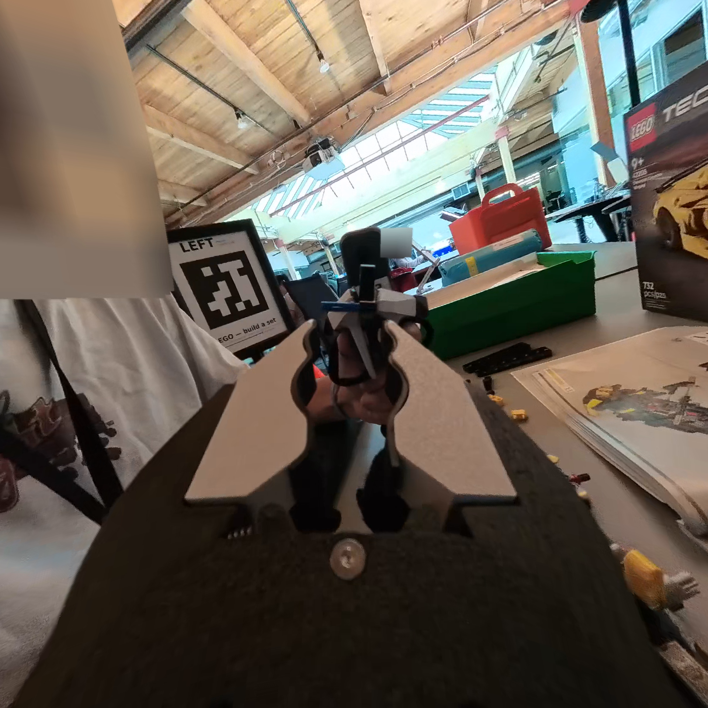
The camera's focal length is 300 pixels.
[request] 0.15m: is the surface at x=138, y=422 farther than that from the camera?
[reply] yes
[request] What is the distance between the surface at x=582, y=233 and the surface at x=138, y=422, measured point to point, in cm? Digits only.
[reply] 511.6
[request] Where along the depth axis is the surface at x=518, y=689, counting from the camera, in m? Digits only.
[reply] 0.037
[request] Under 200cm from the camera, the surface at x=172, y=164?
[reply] no
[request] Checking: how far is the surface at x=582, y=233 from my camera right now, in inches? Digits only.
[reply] 154.0
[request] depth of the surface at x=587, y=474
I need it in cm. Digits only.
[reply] 20.8
